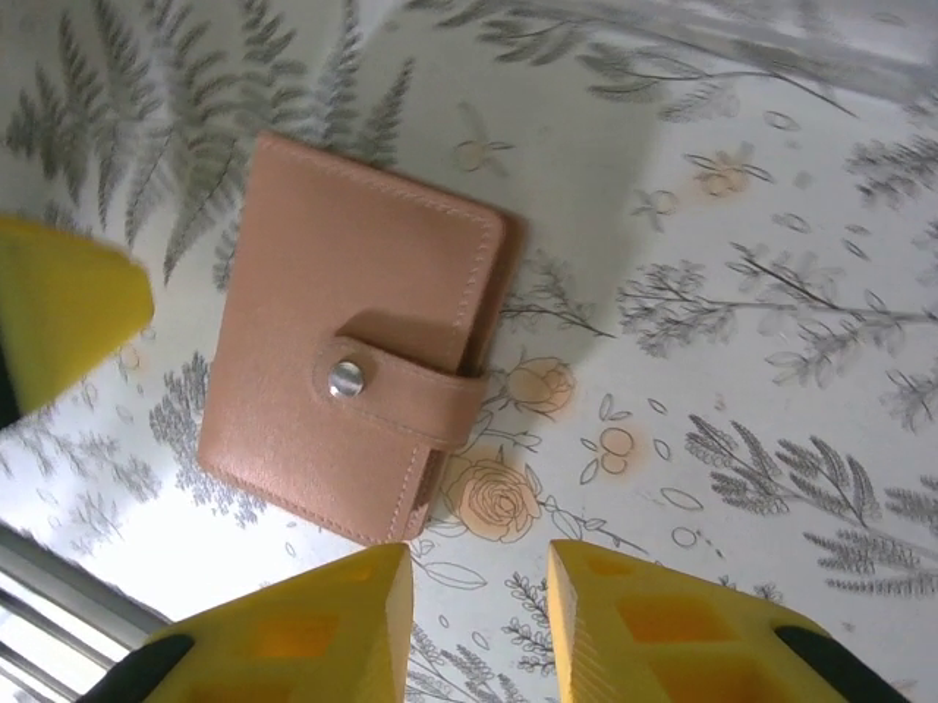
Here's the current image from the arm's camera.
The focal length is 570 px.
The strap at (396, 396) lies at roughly 150 millimeters from the camera.
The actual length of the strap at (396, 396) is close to 45 millimeters.
